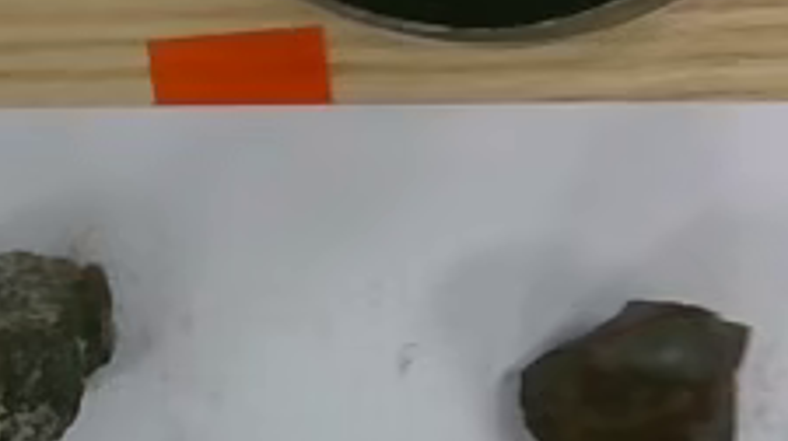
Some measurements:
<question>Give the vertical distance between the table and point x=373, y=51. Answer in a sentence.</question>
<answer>Its height is 0.0 cm.</answer>
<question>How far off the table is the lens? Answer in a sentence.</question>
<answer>The camera is at 15.9 cm.</answer>
